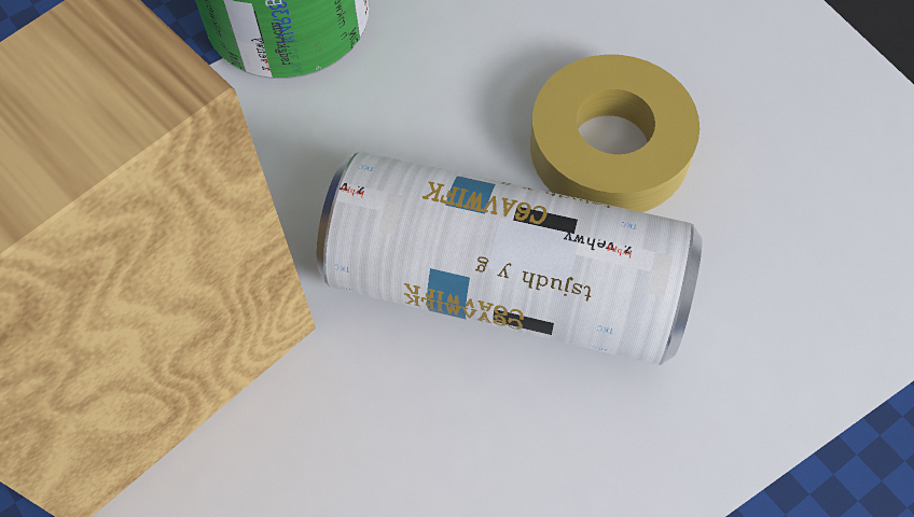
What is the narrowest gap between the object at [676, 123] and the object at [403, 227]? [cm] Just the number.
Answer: 1.5
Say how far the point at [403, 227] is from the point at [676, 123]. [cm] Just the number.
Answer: 13.0
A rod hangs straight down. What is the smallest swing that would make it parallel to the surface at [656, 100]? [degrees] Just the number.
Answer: 90
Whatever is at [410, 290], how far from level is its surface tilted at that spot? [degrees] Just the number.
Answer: 76
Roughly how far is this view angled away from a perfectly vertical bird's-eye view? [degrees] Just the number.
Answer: 27
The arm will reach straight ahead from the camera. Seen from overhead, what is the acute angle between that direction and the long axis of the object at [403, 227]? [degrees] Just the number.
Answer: 74
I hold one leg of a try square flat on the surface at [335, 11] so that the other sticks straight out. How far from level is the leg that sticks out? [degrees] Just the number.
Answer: 0
